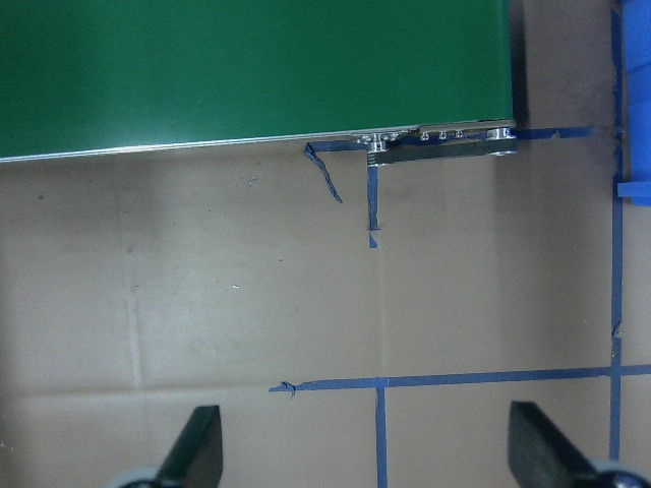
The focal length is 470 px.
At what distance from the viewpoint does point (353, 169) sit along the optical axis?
0.463 meters

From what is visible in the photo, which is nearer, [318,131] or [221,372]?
[318,131]

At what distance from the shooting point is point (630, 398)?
1.571 feet

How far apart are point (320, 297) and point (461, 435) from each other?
0.667 feet

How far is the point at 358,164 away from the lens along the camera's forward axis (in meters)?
0.463

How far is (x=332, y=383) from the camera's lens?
48.3cm

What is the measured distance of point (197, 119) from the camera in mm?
392

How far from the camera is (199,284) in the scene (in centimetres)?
47.7

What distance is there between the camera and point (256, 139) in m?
0.394

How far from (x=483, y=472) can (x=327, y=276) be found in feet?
0.856

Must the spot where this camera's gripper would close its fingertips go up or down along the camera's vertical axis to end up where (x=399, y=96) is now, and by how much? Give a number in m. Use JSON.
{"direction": "up", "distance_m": 0.179}

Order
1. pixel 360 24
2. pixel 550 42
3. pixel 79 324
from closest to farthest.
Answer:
1. pixel 360 24
2. pixel 550 42
3. pixel 79 324

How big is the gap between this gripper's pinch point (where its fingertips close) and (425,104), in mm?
293

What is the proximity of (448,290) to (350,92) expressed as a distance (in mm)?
216

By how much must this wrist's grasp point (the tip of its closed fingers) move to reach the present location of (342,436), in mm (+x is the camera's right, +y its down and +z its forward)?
(3, 141, 328)

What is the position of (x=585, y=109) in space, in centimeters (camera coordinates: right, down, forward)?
(24.8, -13.0, 45.5)

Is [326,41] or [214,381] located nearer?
[326,41]

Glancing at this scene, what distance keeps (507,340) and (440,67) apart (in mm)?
272

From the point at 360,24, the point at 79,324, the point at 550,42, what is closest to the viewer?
the point at 360,24

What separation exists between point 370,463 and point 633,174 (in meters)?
0.387

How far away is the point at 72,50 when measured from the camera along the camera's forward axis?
391 mm

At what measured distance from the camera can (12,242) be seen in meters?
0.475

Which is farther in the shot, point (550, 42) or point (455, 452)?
point (455, 452)

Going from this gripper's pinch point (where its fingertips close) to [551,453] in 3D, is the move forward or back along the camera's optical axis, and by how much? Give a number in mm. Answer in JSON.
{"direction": "back", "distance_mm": 43}

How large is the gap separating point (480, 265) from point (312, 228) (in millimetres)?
171

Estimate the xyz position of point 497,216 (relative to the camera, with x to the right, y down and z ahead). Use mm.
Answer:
(167, -28, 465)

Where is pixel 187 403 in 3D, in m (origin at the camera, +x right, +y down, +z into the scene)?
(-0.144, 0.164, 0.488)
